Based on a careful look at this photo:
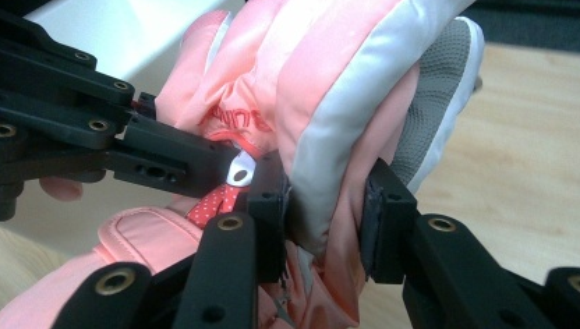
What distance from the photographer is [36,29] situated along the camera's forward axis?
4.56 inches

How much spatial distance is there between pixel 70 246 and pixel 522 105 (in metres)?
0.454

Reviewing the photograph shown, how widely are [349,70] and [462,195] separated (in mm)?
259

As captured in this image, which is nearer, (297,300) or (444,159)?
(297,300)

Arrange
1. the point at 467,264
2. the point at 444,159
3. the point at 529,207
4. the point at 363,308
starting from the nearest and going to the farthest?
the point at 467,264 → the point at 363,308 → the point at 529,207 → the point at 444,159

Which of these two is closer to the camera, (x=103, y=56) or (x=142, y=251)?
(x=142, y=251)

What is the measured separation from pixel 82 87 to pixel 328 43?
9.3 centimetres

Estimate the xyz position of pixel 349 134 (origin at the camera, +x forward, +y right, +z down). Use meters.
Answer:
(0.076, 0.015, -0.008)

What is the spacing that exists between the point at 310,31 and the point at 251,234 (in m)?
0.054

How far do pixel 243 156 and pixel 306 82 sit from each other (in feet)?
0.105

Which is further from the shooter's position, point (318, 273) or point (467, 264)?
point (318, 273)

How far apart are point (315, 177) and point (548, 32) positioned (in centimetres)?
169.0

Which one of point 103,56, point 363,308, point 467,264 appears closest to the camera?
point 467,264

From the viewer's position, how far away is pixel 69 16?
357 mm

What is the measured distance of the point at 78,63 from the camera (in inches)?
4.62

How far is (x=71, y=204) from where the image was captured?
0.725ft

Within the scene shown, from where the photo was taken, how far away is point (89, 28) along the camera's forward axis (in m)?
0.380

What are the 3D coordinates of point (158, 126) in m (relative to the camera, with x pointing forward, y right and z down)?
(0.087, -0.038, -0.011)

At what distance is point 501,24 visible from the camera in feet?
4.422

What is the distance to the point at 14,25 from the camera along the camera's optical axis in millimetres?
110

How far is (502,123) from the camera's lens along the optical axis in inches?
12.59

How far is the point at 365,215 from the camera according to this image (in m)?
0.086

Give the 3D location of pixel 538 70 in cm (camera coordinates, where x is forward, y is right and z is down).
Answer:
(35.6, 29.4, -11.1)
